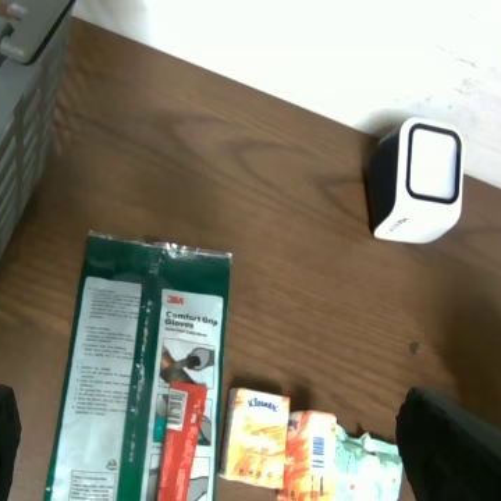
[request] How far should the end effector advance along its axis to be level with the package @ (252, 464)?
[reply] 0.186 m
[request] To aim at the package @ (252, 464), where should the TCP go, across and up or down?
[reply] right 0.039 m; down 0.249 m
